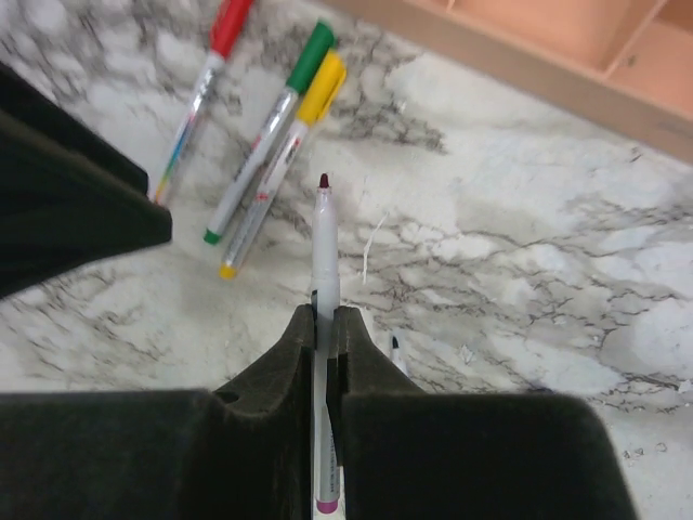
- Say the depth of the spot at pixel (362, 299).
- Approx. 9.8 in.
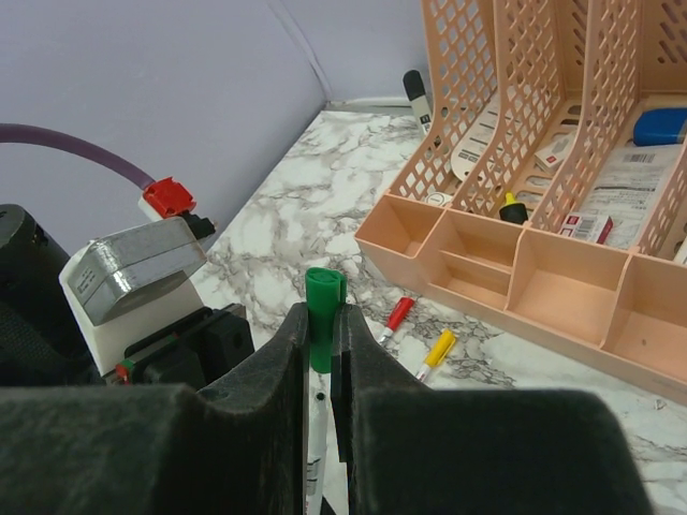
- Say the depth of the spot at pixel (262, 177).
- Approx. 31.7 in.
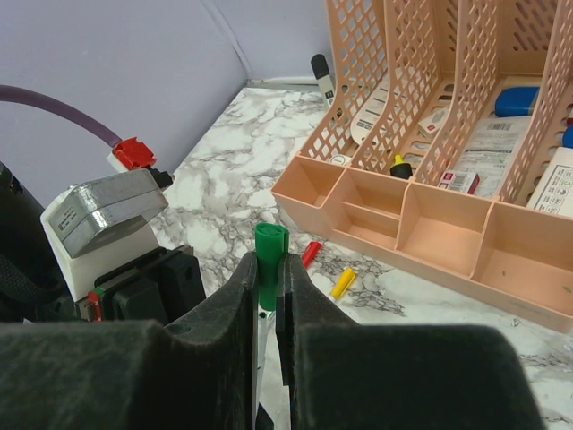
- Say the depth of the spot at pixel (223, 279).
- Approx. 20.5 in.
